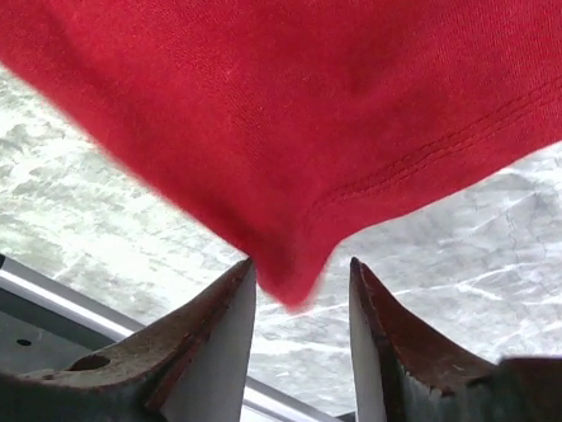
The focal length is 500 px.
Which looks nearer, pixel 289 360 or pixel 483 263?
pixel 483 263

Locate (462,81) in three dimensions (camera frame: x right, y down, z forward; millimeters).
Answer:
(51, -36, 137)

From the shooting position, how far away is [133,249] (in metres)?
0.192

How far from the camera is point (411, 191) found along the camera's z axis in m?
0.166

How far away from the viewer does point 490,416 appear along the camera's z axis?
3.6 centimetres

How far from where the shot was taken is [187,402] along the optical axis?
78 millimetres

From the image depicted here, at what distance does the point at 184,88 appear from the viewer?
0.454 ft

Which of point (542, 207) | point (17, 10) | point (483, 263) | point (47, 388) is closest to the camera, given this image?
point (47, 388)

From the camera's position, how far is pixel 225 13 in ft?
0.401

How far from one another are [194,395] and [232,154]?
0.087 m

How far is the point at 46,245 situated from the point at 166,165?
6.6cm

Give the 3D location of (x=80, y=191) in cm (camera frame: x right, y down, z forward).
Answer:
(-6.5, -0.6, 16.8)

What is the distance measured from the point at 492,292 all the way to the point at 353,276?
121 millimetres

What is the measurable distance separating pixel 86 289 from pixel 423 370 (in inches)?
6.88

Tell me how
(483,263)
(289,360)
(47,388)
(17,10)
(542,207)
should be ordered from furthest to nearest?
1. (289,360)
2. (483,263)
3. (542,207)
4. (17,10)
5. (47,388)

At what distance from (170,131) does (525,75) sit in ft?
0.338

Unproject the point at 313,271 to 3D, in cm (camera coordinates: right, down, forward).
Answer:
(1.3, 2.4, 20.1)

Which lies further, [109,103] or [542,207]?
[542,207]

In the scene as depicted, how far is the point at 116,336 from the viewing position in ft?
0.790

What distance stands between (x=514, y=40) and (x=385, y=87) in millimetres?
36

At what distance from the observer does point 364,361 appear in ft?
0.320

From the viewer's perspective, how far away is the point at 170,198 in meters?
0.170
